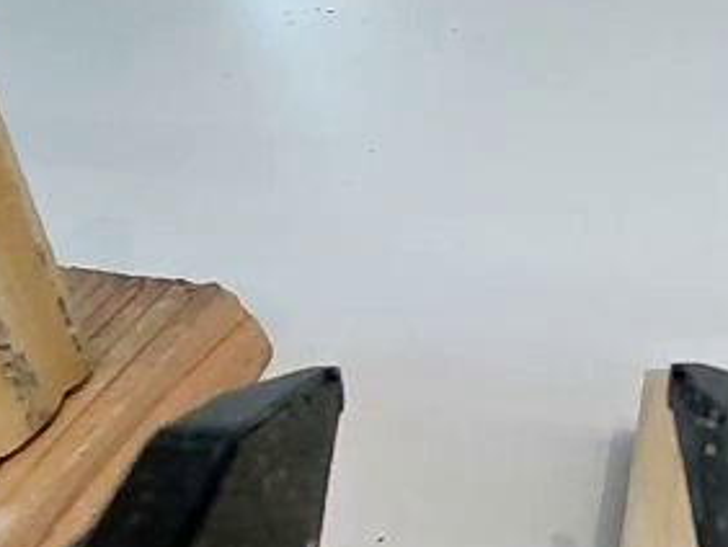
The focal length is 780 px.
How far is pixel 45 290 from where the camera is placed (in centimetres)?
16.6

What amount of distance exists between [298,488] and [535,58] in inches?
10.29

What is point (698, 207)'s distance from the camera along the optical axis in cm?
20.8

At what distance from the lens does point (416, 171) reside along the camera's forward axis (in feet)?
0.88

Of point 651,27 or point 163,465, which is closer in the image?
point 163,465

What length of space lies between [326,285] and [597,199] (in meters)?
0.08

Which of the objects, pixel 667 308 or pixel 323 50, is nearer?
pixel 667 308

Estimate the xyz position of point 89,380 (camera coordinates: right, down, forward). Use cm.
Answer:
(-5.6, 2.3, 18.0)

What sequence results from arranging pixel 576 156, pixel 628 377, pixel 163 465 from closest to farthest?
pixel 163 465
pixel 628 377
pixel 576 156

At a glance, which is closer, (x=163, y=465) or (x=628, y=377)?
(x=163, y=465)

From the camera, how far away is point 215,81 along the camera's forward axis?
379mm

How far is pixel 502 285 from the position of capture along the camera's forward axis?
8.14 inches

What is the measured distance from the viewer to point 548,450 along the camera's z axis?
0.16 metres

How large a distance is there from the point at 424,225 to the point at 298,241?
0.132ft

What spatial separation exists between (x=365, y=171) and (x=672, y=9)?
0.497ft

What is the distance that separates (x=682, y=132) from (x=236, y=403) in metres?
0.20

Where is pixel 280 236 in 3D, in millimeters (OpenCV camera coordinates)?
(-25, -11, 259)

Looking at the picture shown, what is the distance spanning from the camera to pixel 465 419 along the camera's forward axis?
0.17 meters

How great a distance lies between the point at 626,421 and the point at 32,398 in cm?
11.7

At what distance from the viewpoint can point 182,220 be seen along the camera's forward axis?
0.28 m

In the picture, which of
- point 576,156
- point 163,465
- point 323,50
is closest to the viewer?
point 163,465

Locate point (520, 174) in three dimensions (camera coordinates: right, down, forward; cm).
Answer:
(4.9, -3.2, 24.8)

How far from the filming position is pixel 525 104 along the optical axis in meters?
0.28
